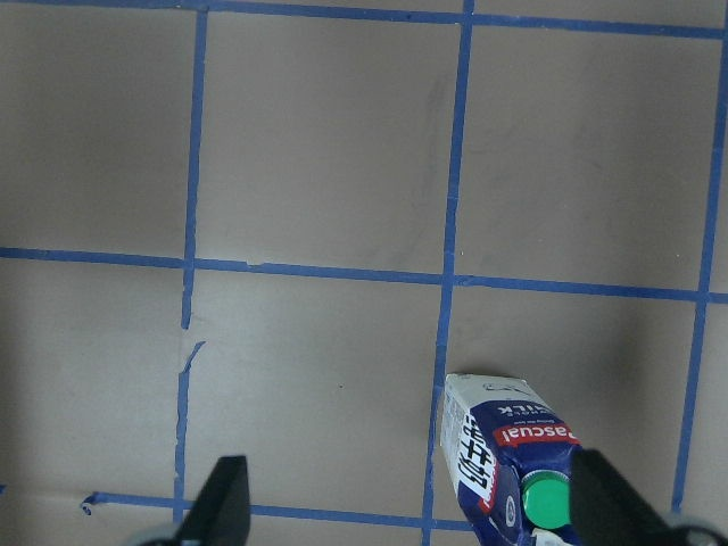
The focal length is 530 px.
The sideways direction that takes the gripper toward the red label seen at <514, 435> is right.
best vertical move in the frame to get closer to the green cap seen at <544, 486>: down
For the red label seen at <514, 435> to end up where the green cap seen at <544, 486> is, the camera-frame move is 1.0 centimeters right, 2.2 centimeters down and 2.7 centimeters back.
